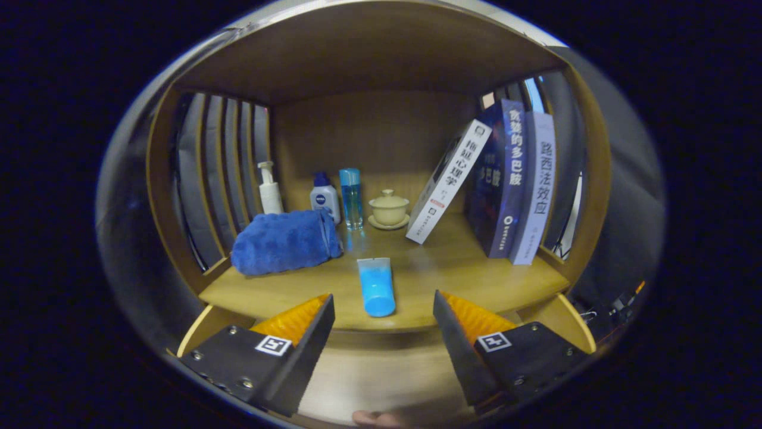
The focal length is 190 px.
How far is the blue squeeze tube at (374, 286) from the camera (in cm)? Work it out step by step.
Physical size ~ 3.1 cm
Edges: (361, 289), (392, 284)
Size in pixels = sqrt((392 - 361)**2 + (289 - 284)**2) = 31 px
Distance from the camera = focal length * physical size / size in pixels = 190 * 3.1 / 31 = 19.0 cm
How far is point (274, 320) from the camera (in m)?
0.090
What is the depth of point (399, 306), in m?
0.192
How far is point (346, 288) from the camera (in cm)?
22.3
